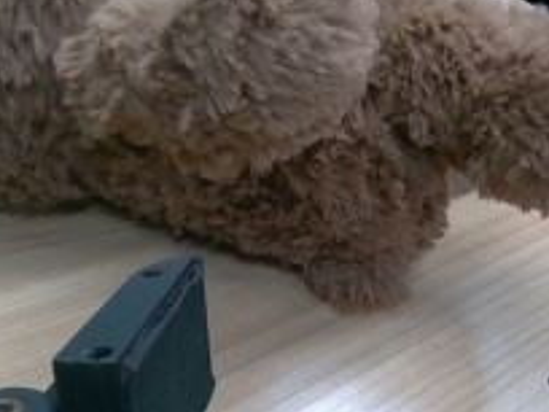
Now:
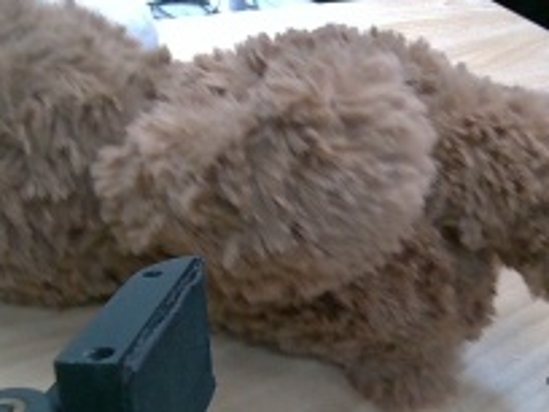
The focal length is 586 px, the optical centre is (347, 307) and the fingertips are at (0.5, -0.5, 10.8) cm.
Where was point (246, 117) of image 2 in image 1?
out of view
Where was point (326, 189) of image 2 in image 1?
[273, 49]
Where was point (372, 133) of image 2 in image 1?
out of view
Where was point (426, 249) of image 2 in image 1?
[376, 141]
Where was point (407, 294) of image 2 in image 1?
[359, 187]
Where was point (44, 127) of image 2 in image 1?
[6, 10]
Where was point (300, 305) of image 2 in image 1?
[256, 196]
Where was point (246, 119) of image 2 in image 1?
out of view
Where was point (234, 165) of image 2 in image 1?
[188, 29]
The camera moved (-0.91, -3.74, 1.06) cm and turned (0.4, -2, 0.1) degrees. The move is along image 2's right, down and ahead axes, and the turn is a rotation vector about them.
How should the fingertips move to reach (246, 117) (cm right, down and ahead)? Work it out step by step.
Same point in image 1: out of view, so can't triangulate
Depth by eye ≈ 14.8 cm
Right of the camera = (x - centre x) × depth / focal length = (246 - 347) × 14.8 / 586 = -2.6 cm
Down from the camera = (y - centre y) × depth / focal length = (117 - 307) × 14.8 / 586 = -4.8 cm
Offset = (right, down, depth) - fingertips = (-2.6, -4.8, 14.8) - (0.5, -0.5, 10.8) = (-3.1, -4.3, 4.0) cm
Between the fingers? no
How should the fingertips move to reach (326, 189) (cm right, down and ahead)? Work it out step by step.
Same point in image 1: (273, 49)
Lens distortion: small
Corrected for the turn = (273, 49) rotated by (-0.4, 2, -0.1) degrees = (293, 55)
Parallax in y = 55 - 189 = -134 px
Pixels from centre = 55 - 307 = -252 px
Depth = (focal length × move down - pixels from centre × move ahead) / parallax = (586 × (-3.74) - (-252) × 1.06) / (-134) = (-2191.64 - (-267.12)) / (-134) = -1924.52 / (-134) = 14.4 cm
Right of the camera = (x - centre x) × depth / focal length = (326 - 347) × 14.4 / 586 = -0.5 cm
Down from the camera = (y - centre y) × depth / focal length = (189 - 307) × 14.4 / 586 = -2.9 cm
Offset = (right, down, depth) - fingertips = (-0.5, -2.9, 14.4) - (0.5, -0.5, 10.8) = (-1.0, -2.4, 3.6) cm
Between the fingers? no
